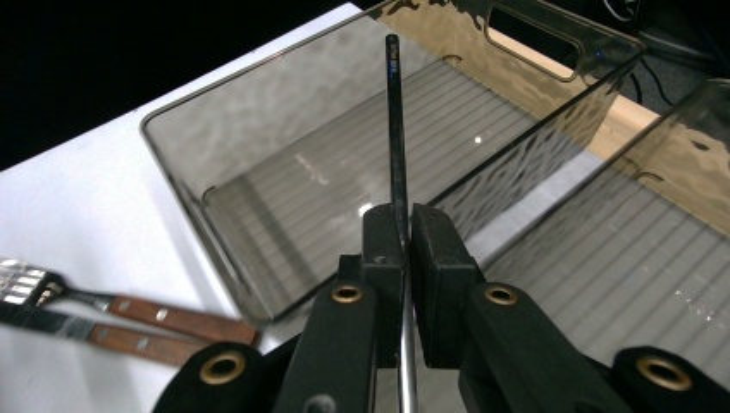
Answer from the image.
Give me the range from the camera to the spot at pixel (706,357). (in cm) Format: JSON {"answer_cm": 19.0}
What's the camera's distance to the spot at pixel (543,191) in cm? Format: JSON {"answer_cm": 25.5}
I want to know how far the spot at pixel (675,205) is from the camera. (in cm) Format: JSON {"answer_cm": 23.9}
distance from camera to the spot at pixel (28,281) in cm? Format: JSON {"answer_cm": 24.8}
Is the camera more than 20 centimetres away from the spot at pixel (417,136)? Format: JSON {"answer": true}
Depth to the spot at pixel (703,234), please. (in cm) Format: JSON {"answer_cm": 22.7}
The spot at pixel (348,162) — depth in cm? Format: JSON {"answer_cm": 28.4}
